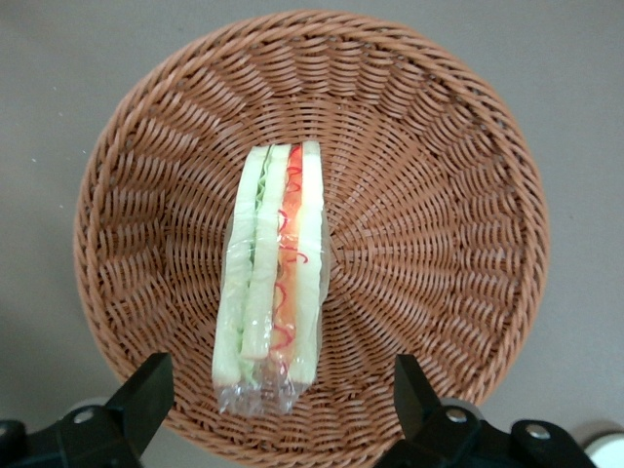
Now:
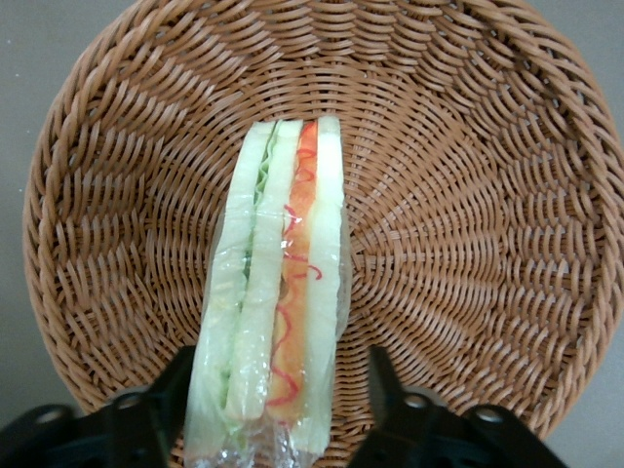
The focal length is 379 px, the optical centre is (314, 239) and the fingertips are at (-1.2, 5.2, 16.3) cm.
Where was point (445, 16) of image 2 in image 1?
[395, 64]
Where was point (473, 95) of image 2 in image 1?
[423, 121]
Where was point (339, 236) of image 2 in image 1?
[320, 231]
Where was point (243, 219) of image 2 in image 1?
[247, 221]
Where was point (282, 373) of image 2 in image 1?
[281, 327]
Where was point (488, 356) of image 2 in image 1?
[449, 330]
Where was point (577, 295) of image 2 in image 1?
[511, 275]
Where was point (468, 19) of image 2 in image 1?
[412, 67]
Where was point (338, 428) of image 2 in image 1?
[329, 397]
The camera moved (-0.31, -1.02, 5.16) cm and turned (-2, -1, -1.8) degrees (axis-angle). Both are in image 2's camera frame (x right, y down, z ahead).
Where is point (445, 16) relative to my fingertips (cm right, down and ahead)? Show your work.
Same point in image 1: (395, 64)
Lens distortion: small
With the camera's turn undone = (395, 64) rotated by (2, 1, 1.8) degrees = (409, 50)
Shift in x = 409 - 445 = -36 px
Pixels from centre = 409 - 314 = 95 px
Depth = (focal length × move right - pixels from centre × move ahead) / shift = (379 × (-0.31) - 95 × 5.16) / (-36) = (-117.49 - 490.2) / (-36) = -607.69 / (-36) = 16.9 cm
Right of the camera = (x - centre x) × depth / focal length = (445 - 314) × 16.9 / 379 = 5.8 cm
Down from the camera = (y - centre y) × depth / focal length = (16 - 239) × 16.9 / 379 = -9.9 cm
From the fingertips = (right, down, depth) - fingertips = (5.8, -9.9, 16.9) - (-1.2, 5.2, 16.3) = (7.0, -15.1, 0.6) cm
Between the fingers? no
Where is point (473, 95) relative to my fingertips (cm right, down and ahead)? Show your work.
Same point in image 1: (423, 121)
Lens distortion: small
With the camera's turn undone = (423, 121) rotated by (2, 1, 1.8) degrees = (435, 109)
Shift in x = 435 - 473 = -38 px
Pixels from centre = 435 - 314 = 121 px
Depth = (focal length × move right - pixels from centre × move ahead) / shift = (379 × (-0.31) - 121 × 5.16) / (-38) = (-117.49 - 624.36) / (-38) = -741.85 / (-38) = 19.5 cm
Right of the camera = (x - centre x) × depth / focal length = (473 - 314) × 19.5 / 379 = 8.2 cm
Down from the camera = (y - centre y) × depth / focal length = (95 - 239) × 19.5 / 379 = -7.4 cm
From the fingertips = (right, down, depth) - fingertips = (8.2, -7.4, 19.5) - (-1.2, 5.2, 16.3) = (9.4, -12.6, 3.2) cm
Between the fingers? no
